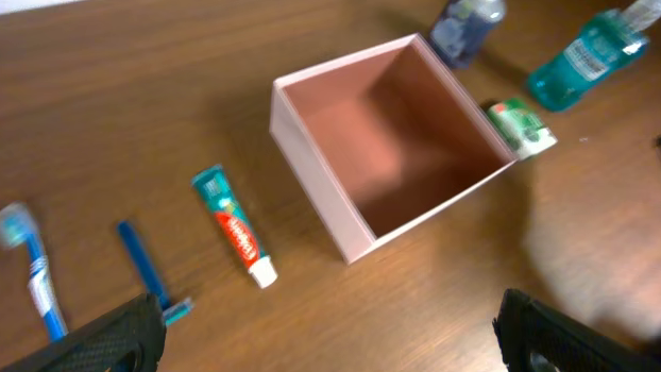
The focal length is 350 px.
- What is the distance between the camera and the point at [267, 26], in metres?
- 0.504 m
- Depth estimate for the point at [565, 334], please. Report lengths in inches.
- 2.7 in
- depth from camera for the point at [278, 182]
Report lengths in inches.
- 16.0 in
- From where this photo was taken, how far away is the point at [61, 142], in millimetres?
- 378 mm
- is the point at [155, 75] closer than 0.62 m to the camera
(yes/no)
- yes
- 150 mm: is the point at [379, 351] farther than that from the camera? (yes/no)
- yes
